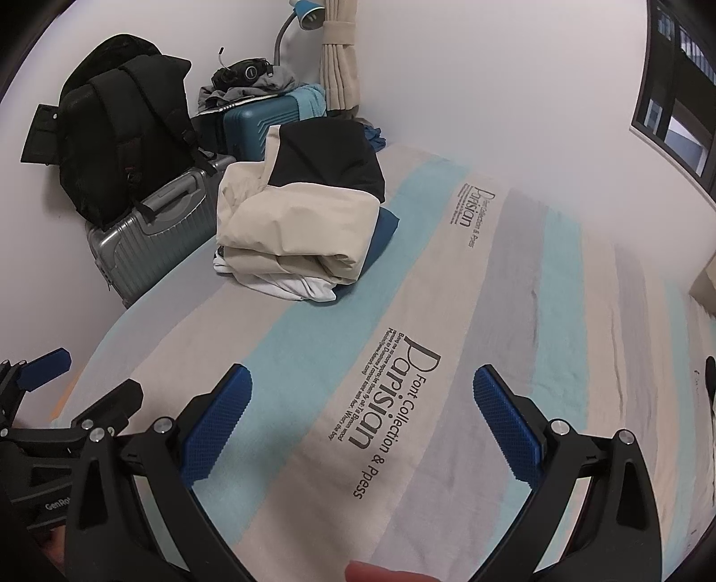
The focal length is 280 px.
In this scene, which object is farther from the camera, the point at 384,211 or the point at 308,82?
the point at 308,82

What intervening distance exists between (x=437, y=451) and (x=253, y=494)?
26.2 centimetres

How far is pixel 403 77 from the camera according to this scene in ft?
2.51

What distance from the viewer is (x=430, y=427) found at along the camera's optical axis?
1.178 feet

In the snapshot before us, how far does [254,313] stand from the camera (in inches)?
18.51

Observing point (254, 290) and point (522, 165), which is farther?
point (522, 165)

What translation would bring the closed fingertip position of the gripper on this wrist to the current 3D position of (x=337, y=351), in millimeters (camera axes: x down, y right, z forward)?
(58, -43, 309)

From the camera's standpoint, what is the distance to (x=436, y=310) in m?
0.50

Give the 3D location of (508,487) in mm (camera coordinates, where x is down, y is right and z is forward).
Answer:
(282, 211, 281)

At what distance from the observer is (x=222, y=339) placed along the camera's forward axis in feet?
1.40

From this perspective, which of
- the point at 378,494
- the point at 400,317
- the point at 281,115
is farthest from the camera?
the point at 281,115

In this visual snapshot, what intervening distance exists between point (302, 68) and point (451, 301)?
107.8cm

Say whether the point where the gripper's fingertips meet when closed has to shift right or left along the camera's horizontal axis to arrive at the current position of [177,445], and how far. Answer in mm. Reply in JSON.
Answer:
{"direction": "left", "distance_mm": 56}

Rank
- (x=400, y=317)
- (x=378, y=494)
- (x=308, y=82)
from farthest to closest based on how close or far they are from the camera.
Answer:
(x=308, y=82), (x=400, y=317), (x=378, y=494)

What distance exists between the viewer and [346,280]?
0.47m

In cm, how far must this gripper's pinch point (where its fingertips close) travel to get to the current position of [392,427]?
28.0

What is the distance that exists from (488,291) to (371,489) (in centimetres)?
43.1

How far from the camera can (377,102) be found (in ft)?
2.89

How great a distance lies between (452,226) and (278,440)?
58.0 cm

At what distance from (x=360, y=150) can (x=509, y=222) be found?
435 millimetres

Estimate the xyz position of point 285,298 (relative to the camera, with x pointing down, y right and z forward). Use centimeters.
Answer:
(1.1, -14.4, 49.6)

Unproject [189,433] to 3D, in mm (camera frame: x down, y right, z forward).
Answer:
(42, -52, 62)

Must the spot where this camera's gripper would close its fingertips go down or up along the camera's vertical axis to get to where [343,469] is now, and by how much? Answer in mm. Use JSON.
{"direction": "down", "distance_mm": 199}

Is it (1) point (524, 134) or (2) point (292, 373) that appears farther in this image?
(1) point (524, 134)

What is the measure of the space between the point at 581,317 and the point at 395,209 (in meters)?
0.52

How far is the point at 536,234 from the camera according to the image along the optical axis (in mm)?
622

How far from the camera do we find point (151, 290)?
1.615 feet
